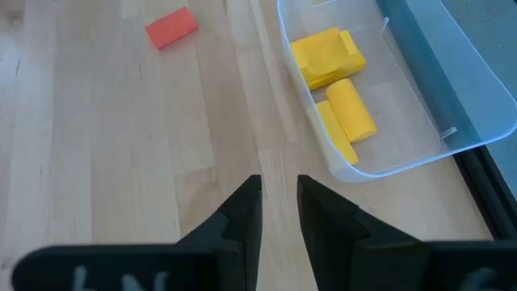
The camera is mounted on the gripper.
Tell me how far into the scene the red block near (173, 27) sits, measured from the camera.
331 mm

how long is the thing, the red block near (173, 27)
62 mm

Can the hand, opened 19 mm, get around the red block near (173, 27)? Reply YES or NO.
NO

